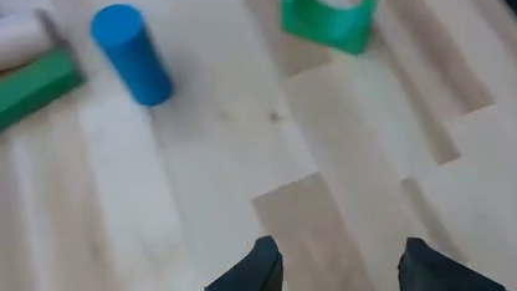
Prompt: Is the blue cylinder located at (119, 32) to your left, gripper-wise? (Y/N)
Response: Y

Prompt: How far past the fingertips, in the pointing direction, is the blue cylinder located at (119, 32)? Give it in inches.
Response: 5.4 inches more.

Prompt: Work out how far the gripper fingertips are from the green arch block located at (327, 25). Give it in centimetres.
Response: 22.0 centimetres in a straight line.

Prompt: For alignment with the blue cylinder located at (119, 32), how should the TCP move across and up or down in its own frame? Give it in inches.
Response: Move 4.3 inches to the left and 2.4 inches up.

